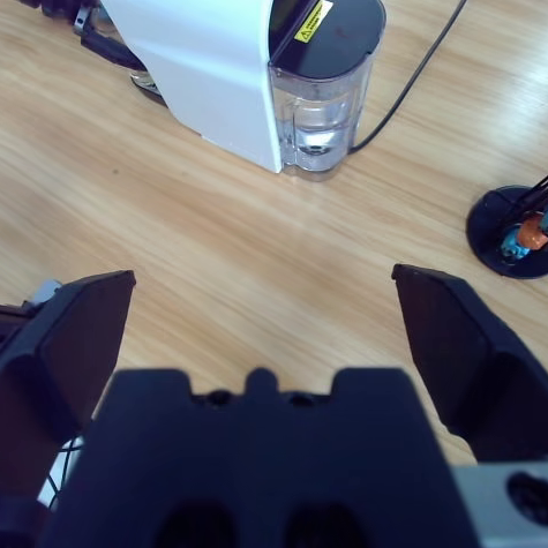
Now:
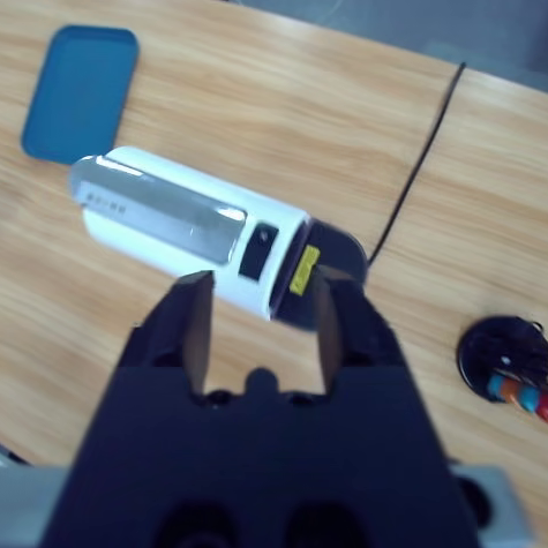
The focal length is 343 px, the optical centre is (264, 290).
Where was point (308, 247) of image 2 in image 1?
[322, 1]
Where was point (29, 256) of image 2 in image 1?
[21, 102]
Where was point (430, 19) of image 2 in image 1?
hidden
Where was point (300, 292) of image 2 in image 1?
[305, 40]
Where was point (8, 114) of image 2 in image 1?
out of view
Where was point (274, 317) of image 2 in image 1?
[272, 66]
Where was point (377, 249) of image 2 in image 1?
[389, 115]
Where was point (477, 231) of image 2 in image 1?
[495, 105]
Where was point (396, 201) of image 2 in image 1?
[413, 72]
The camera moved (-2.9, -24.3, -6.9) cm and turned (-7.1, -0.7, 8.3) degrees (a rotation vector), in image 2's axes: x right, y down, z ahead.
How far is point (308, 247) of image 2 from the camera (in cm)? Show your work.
Match in image 1: (322, 1)
Lens distortion: small
Corrected for the turn = (322, 1) rotated by (7.1, 0.7, -8.3) degrees = (283, -88)
Disparity in y = -88 - 247 = -335 px
Pixels from centre = -88 - 290 = -378 px
Depth = (focal length * move down - pixels from centre * move ahead) / disparity = (343 * (-24.3) - (-378) * (-6.9)) / (-335) = (-8334.9 - 2608.2) / (-335) = -10943.1 / (-335) = 32.7 cm
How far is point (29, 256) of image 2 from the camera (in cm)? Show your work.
Match in image 1: (21, 102)
Lens distortion: small
Corrected for the turn = (21, 102) rotated by (7.1, 0.7, -8.3) degrees = (-20, 85)
Disparity in y = 85 - 256 = -171 px
Pixels from centre = 85 - 290 = -205 px
Depth = (focal length * move down - pixels from centre * move ahead) / disparity = (343 * (-24.3) - (-205) * (-6.9)) / (-171) = (-8334.9 - 1414.5) / (-171) = -9749.4 / (-171) = 57.0 cm
